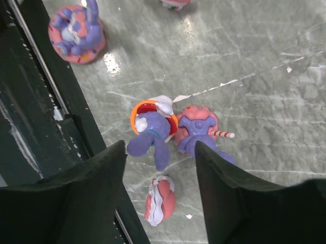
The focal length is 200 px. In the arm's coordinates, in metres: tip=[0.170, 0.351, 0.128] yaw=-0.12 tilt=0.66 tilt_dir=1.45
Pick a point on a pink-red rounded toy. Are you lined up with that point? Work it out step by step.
Pink-red rounded toy: at (160, 201)
Where the gripper would land if lowered vertically: (161, 132)
Gap right in the picture ≈ -0.003 m
Gap up in the picture ≈ -0.089 m
Picture right, in the arm's axes = (cos(yaw), sin(yaw)) = (cos(-0.12), sin(-0.12)) = (0.993, -0.120)
Picture up, in the arm's axes = (-sin(yaw), cos(yaw)) = (0.120, 0.993)
Move = gap right * picture right + gap up * picture up = -0.003 * (0.993, -0.120) + (-0.089) * (0.120, 0.993) = (-0.014, -0.088) m
Goal = tip + move = (0.170, 0.351) + (-0.014, -0.088) = (0.156, 0.263) m
Distance to move = sqrt((-0.014)^2 + (-0.088)^2) = 0.089 m
Lined up (within 0.02 m)? 0.089 >= 0.02, so no
